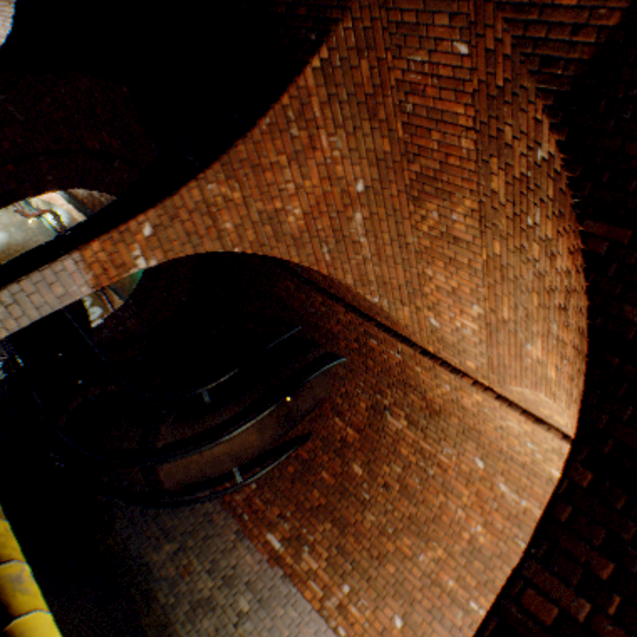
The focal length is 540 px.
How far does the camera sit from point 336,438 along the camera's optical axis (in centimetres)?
852

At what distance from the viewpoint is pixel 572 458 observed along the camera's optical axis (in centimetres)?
246

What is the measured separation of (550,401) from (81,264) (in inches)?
177

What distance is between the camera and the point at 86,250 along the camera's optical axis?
207 inches

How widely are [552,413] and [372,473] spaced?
3.46m

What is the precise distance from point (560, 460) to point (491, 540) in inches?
71.7

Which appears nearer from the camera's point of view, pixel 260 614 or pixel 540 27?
pixel 540 27

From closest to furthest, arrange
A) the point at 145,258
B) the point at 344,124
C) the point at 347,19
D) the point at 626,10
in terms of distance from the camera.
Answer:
the point at 626,10
the point at 347,19
the point at 344,124
the point at 145,258

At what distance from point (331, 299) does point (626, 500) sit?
216 inches

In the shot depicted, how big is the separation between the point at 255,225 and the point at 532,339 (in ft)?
10.1

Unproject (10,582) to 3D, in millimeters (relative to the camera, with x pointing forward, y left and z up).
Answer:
(4620, 2243, -1925)

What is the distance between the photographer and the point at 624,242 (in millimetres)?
2644

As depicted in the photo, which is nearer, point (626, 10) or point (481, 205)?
point (626, 10)

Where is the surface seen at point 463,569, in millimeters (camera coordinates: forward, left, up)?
(6812, -1825, -3033)

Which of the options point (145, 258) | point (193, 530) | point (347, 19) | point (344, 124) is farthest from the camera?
point (193, 530)

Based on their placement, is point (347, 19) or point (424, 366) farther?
point (424, 366)

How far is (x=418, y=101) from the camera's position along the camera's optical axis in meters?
4.14

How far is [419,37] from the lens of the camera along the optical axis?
3.74m

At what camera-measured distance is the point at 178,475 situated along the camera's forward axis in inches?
323

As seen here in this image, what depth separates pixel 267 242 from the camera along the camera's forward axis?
5948 mm

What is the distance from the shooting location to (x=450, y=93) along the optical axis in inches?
151

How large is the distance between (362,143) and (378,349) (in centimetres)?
316

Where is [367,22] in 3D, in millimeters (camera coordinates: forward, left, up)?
(4015, -398, 2364)
